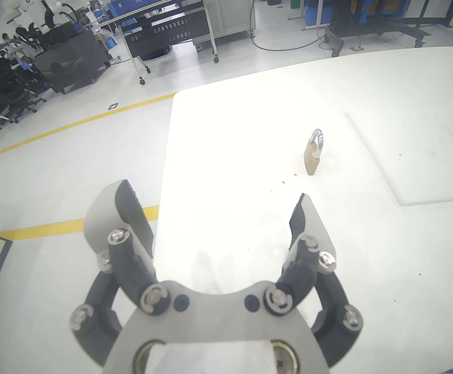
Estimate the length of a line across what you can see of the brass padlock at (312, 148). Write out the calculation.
True span ~ 6.7 cm
Edges: (307, 173), (318, 128)
Span in pixels = sqrt((318 - 307)**2 + (173 - 128)**2) = 46 px
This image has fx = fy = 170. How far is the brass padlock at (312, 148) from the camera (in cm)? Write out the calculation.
Depth = focal length * true span / span in pixels = 170 * 6.7 / 46 = 24.8 cm
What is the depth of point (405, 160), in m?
0.238
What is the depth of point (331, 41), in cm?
180.8
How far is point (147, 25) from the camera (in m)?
1.945
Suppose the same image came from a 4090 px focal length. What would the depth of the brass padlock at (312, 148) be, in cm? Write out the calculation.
Depth = focal length * true span / span in pixels = 4090 * 6.7 / 46 = 595.7 cm
